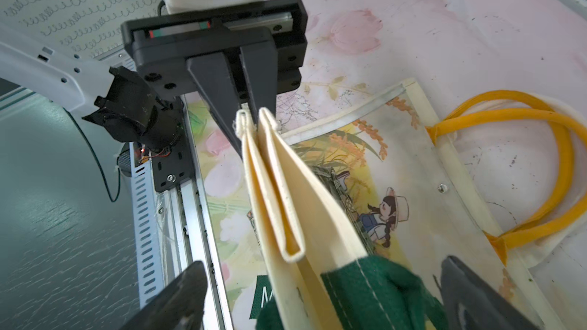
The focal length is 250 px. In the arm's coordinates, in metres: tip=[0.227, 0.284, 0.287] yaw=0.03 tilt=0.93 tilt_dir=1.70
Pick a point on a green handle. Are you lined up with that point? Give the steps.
Green handle: pixel (372, 298)
Spot straight below the gripper: (323, 272)
Gap right in the picture ≈ 0.018 m
Gap up in the picture ≈ -0.008 m
Picture right, in the arm's axes = (cos(yaw), sin(yaw)) = (cos(0.03), sin(0.03)) = (1.000, 0.030)
Picture up, in the arm's axes = (-sin(yaw), cos(yaw)) = (-0.030, 1.000)
Move = gap right · picture right + gap up · picture up = 0.018 · (1.000, 0.030) + (-0.008) · (-0.030, 1.000) = (0.018, -0.007) m
Target = tip + move = (0.227, 0.284) + (0.018, -0.007) = (0.245, 0.277) m
Length of the move = √(0.018² + (-0.007)²) = 0.019 m
Lined up (within 0.02 m)? 0.019 < 0.02, so yes
